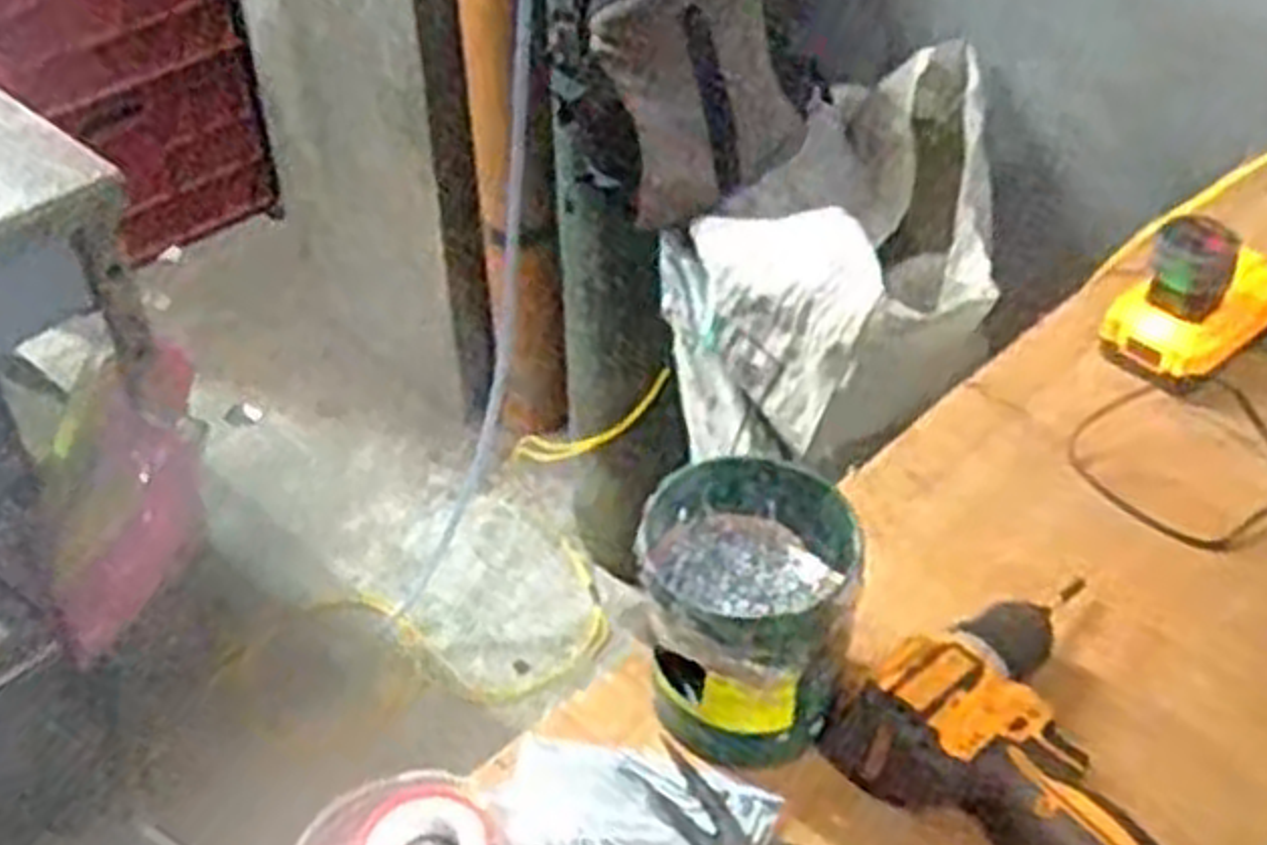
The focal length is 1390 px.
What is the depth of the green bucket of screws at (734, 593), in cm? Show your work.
Edge pixels: (748, 456), (748, 767)
Physical size: about 16.8 cm
Apparent size = 767 - 456 = 311 px
Distance = focal length * physical size / apparent size = 1390 * 16.8 / 311 = 75.1 cm
